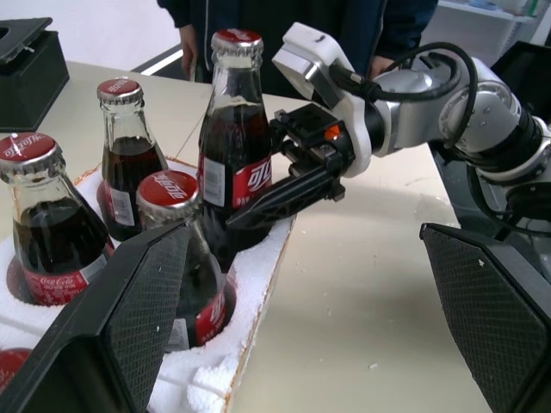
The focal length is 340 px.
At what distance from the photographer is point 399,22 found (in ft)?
2.28

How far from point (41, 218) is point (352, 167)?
202 millimetres

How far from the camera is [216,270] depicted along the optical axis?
196mm

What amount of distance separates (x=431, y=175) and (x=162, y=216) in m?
0.48

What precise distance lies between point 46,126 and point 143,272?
22.24 inches

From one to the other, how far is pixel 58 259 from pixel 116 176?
0.08m

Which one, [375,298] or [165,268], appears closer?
[165,268]

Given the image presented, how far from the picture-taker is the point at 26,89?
1.544 feet

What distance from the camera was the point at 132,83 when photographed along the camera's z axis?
0.23 m

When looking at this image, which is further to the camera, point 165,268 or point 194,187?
point 194,187

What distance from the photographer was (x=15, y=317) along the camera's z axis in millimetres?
188

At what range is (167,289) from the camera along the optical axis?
83 mm

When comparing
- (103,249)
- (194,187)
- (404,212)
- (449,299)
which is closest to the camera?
(449,299)

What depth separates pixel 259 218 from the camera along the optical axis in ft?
0.75

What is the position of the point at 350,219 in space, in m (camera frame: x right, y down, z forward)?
(0.095, 0.015, 0.421)

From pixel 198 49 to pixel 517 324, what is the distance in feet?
2.84

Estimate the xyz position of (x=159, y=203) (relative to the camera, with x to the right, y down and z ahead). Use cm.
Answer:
(-5.0, -0.2, 14.8)

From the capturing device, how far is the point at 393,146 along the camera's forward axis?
279 millimetres

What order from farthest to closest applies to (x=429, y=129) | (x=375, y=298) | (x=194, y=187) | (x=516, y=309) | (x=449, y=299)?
(x=375, y=298) > (x=429, y=129) > (x=194, y=187) > (x=449, y=299) > (x=516, y=309)

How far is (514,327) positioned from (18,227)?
0.700 ft

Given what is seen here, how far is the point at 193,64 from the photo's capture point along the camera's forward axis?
2.811 ft

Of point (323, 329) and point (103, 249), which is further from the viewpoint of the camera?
point (323, 329)

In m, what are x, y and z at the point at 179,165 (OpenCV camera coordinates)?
(-0.082, -0.037, 0.295)
